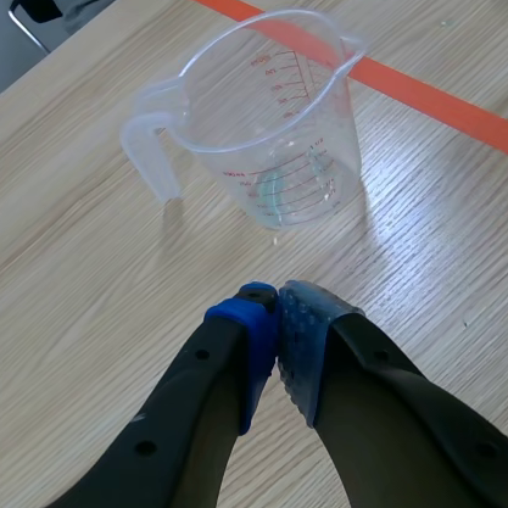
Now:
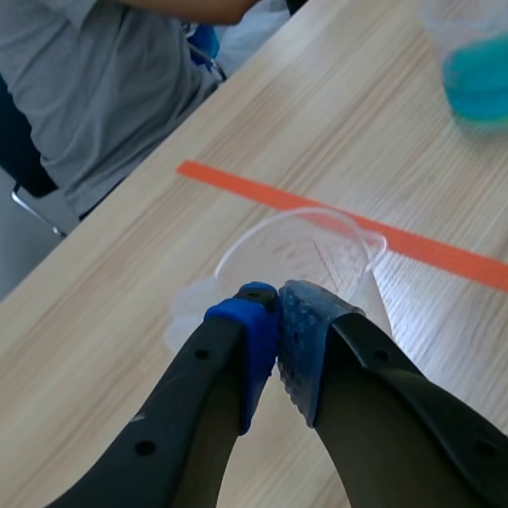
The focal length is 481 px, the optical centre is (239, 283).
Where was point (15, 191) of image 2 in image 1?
[12, 9]
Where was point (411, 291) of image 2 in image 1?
[394, 137]
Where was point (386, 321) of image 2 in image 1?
[361, 161]
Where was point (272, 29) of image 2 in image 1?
out of view
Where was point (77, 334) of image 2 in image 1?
[49, 149]
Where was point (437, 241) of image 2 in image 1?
[437, 89]
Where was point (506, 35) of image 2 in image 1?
out of view
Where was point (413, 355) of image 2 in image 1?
[380, 199]
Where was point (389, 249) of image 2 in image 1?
[383, 91]
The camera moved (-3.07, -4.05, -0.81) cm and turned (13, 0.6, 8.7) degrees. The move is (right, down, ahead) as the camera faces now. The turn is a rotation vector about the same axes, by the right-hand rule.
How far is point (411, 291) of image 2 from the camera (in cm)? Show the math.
In image 1: (394, 137)
Lens distortion: small
Without the rotation = (394, 137) rotated by (-13, -0.6, -8.7) degrees = (367, 230)
Shift in y = 230 - 291 = -61 px
Pixels from centre = 230 - 283 = -53 px
Depth = (focal length * move down - pixels from centre * move ahead) / shift = (481 * (-4.05) - (-53) * (-0.81)) / (-61) = (-1948.05 - 42.93) / (-61) = -1990.98 / (-61) = 32.6 cm
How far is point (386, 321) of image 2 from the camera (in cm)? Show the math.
In image 1: (361, 161)
Lens distortion: small
Without the rotation = (361, 161) rotated by (-13, -0.6, -8.7) degrees = (341, 257)
Shift in y = 257 - 321 = -64 px
Pixels from centre = 257 - 283 = -26 px
Depth = (focal length * move down - pixels from centre * move ahead) / shift = (481 * (-4.05) - (-26) * (-0.81)) / (-64) = (-1948.05 - 21.06) / (-64) = -1969.11 / (-64) = 30.8 cm
